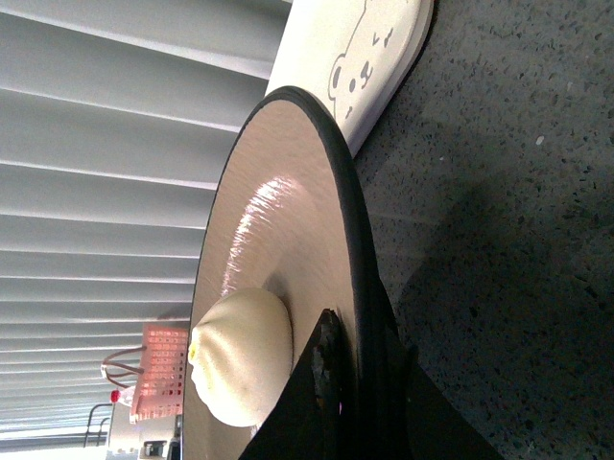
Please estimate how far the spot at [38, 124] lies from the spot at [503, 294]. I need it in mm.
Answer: Roughly 684 millimeters
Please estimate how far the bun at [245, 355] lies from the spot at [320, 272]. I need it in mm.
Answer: Roughly 46 millimeters
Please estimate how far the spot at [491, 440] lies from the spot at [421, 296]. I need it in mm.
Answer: Roughly 62 millimeters
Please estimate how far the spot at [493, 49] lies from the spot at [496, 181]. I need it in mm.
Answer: Roughly 53 millimeters
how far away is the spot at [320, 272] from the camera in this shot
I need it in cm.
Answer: Roughly 14.0 centimeters
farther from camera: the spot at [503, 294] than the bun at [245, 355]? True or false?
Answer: False
